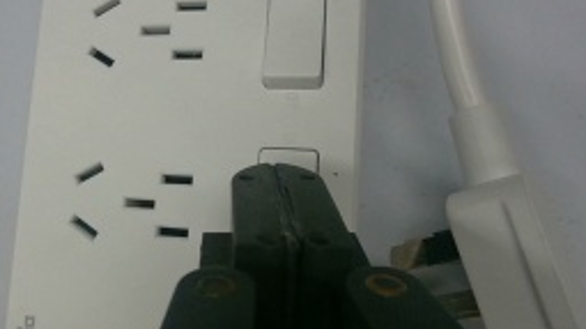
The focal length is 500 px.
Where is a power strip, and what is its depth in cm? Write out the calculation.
Position in the image: (198, 79)
Opposite edges: (29, 127), (357, 142)
Size in the image = sqrt((357 - 29)^2 + (142 - 127)^2) = 328 px
Real size: about 8.5 cm
Depth = focal length * real size / size in the image = 500 * 8.5 / 328 = 13.0 cm
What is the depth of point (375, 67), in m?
0.137
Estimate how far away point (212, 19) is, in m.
0.124
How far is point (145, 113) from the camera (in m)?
0.126
